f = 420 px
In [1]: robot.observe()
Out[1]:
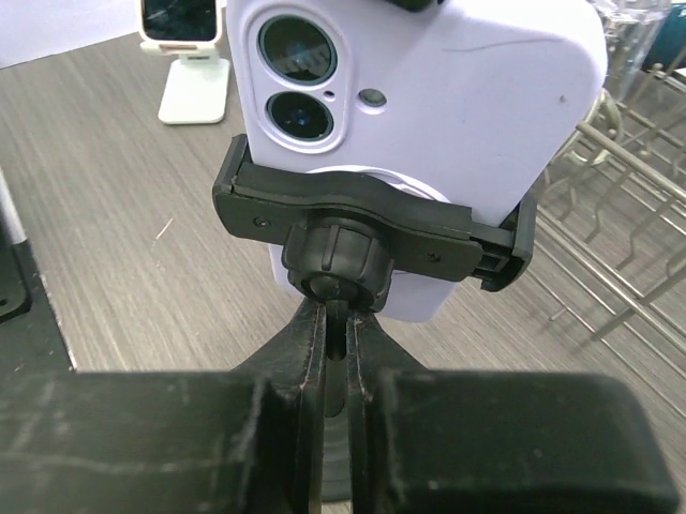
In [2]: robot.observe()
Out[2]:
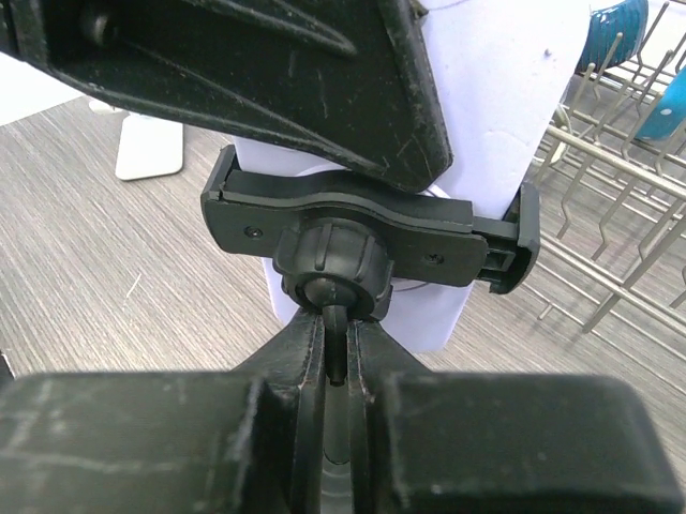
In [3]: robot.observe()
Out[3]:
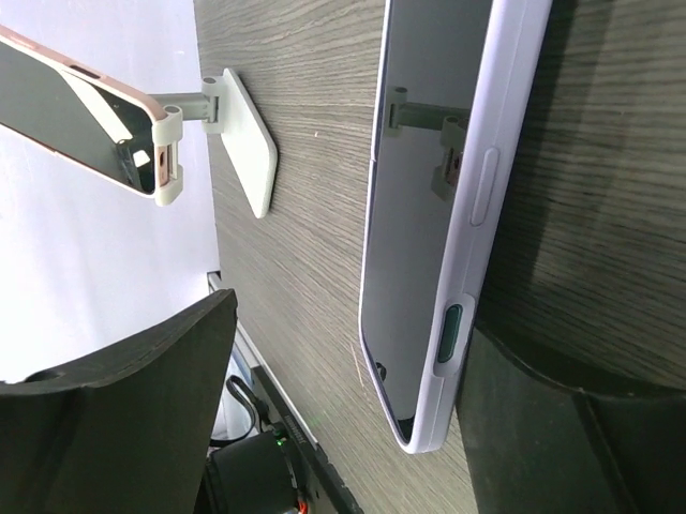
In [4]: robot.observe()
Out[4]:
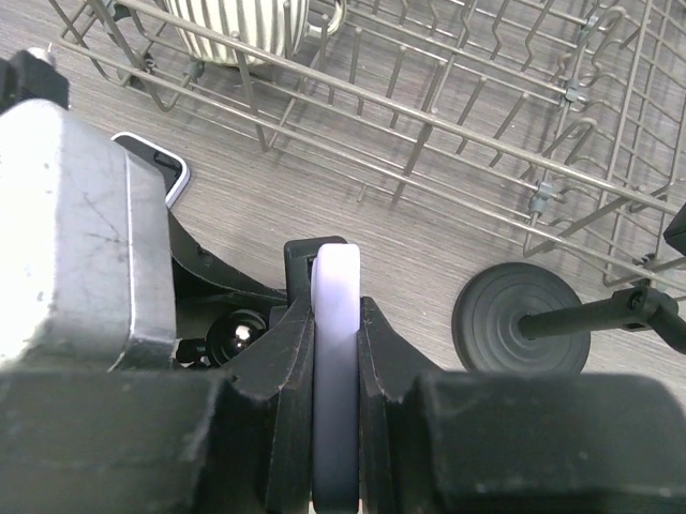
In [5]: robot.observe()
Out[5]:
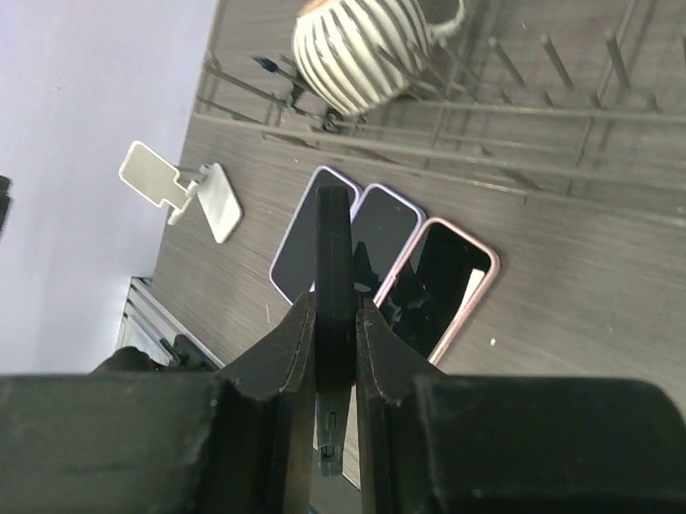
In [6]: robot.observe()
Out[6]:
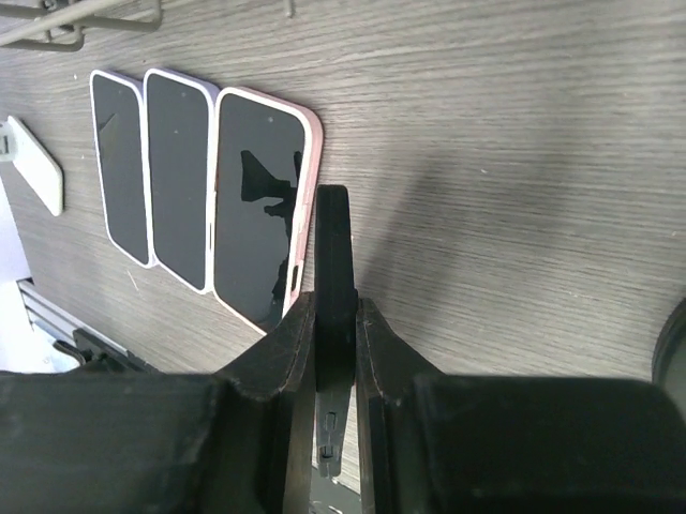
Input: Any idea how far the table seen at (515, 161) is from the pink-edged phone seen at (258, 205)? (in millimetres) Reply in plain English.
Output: Straight-line distance, the table seen at (515, 161) to the pink-edged phone seen at (258, 205): 144 mm.
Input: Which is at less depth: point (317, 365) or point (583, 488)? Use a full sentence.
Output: For point (317, 365) versus point (583, 488), closer to the camera is point (583, 488).
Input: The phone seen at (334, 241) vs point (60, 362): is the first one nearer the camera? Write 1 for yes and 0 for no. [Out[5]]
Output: 1
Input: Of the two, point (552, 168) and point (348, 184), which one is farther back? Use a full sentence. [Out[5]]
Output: Given point (552, 168) and point (348, 184), the farther one from the lens is point (348, 184).
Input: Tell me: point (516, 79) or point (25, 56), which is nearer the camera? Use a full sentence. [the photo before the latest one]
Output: Of point (516, 79) and point (25, 56), the lower depth value goes to point (516, 79).
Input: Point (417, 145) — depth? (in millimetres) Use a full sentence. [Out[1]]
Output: Measured from the camera, point (417, 145) is 98 mm away.
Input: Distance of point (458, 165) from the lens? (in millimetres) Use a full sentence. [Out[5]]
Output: The distance from the camera to point (458, 165) comes out to 358 mm.
